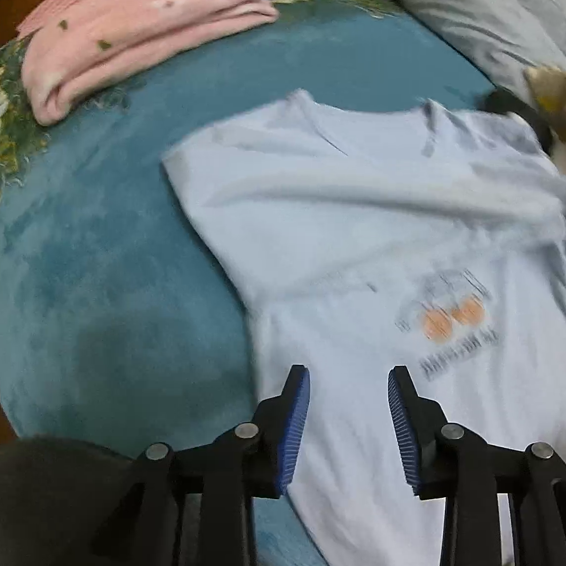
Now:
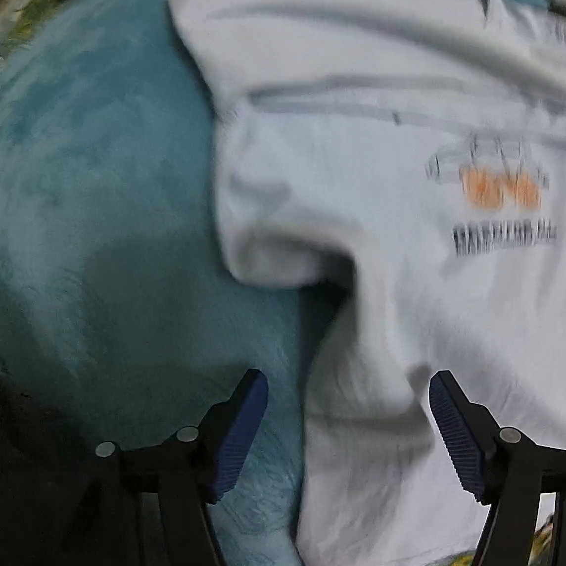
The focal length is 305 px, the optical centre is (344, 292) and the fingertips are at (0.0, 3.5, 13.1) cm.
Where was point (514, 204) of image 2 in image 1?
[462, 327]
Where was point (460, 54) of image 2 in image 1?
[412, 208]
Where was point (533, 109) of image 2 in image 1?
[475, 233]
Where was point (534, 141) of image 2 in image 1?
[476, 265]
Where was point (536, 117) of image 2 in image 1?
[477, 241]
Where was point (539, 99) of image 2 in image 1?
[479, 224]
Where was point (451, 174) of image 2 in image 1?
[414, 322]
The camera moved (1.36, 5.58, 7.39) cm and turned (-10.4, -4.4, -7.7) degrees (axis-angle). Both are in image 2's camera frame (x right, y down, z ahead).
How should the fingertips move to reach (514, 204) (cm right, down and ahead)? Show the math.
In image 1: (462, 327)
Lens distortion: too large to triangulate
Estimated depth ≈ 15.3 cm
Right of the camera ≈ 10.0 cm
Down from the camera ≈ -5.1 cm
Offset = (right, down, depth) - fingertips = (10.0, -5.1, 15.3) - (0.0, 3.5, 13.1) = (10.0, -8.6, 2.2) cm
Would the fingertips close on that exact spot? no
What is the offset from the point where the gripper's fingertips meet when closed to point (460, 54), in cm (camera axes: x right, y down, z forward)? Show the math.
In image 1: (412, 208)
Lens distortion: too large to triangulate
Estimated depth ≈ 14.0 cm
Right of the camera ≈ 7.4 cm
Down from the camera ≈ -15.3 cm
Offset = (right, down, depth) - fingertips = (7.4, -15.3, 14.0) - (0.0, 3.5, 13.1) = (7.4, -18.8, 0.9) cm
Would the fingertips close on that exact spot? no
